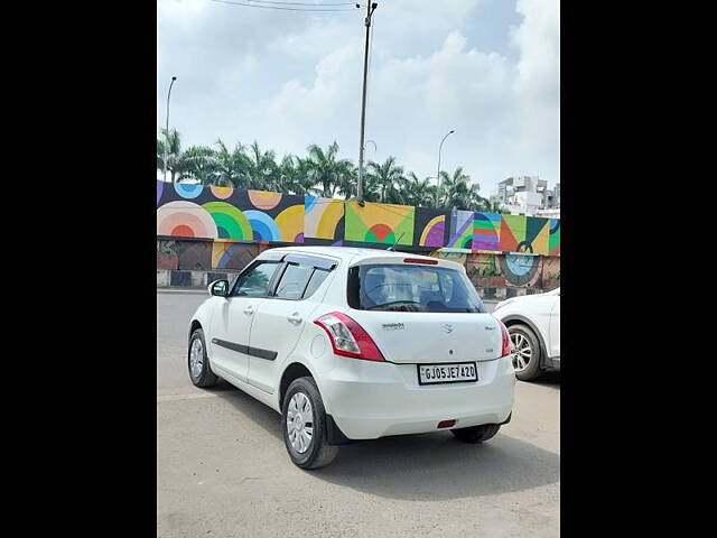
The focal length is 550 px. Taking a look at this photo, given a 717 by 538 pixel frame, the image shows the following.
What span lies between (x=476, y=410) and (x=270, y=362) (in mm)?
1586

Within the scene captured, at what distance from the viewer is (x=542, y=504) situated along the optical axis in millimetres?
3383

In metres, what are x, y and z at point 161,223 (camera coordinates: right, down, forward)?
(-7.75, -1.79, 21.75)

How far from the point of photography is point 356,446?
4.36 meters

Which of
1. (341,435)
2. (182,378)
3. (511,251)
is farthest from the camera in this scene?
(511,251)

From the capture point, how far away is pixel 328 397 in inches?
140

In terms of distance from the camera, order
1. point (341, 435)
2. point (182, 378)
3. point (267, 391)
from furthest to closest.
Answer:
point (182, 378), point (267, 391), point (341, 435)

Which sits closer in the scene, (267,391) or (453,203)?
(267,391)

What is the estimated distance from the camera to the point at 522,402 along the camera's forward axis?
19.1 feet

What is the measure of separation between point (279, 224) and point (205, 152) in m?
19.9

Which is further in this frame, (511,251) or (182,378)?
(511,251)

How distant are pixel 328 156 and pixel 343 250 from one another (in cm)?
3727

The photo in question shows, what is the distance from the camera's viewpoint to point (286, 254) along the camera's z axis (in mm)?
4859

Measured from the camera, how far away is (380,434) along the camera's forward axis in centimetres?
355

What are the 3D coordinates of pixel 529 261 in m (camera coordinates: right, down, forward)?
(8.76, -0.37, 28.30)

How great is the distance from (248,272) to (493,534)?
3.18 metres

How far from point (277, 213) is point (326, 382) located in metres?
20.7

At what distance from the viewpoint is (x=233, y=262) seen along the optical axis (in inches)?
909

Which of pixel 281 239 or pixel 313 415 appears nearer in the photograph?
pixel 313 415

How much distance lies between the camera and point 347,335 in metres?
3.59

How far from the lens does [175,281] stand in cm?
2083

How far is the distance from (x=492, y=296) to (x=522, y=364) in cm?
1796

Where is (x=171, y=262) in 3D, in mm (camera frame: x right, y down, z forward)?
(-7444, -246, 22031)
